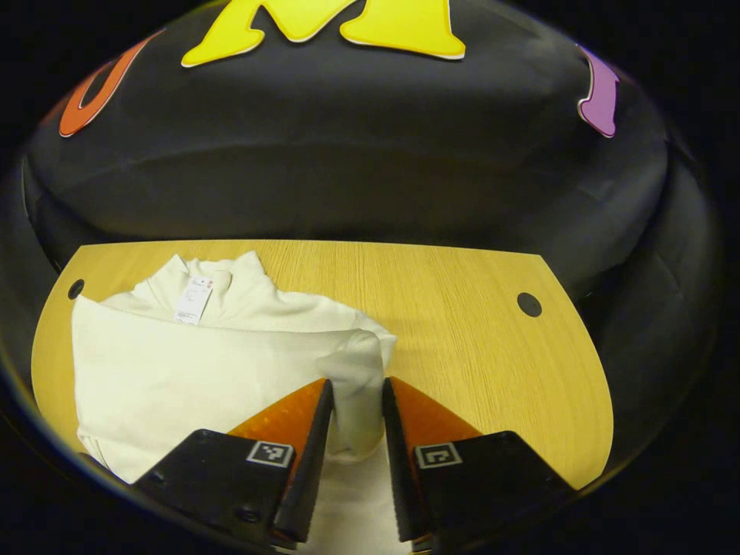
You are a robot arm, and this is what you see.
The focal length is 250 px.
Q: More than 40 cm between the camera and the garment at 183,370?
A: No.
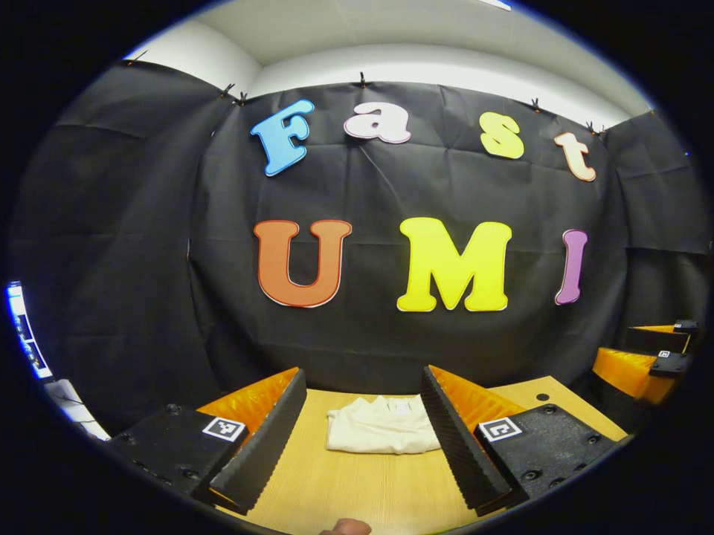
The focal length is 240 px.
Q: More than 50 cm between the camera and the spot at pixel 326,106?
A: Yes.
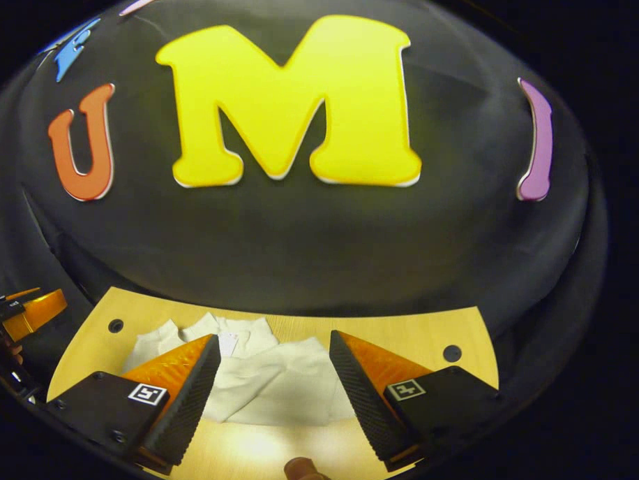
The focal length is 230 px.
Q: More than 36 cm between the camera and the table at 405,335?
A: Yes.
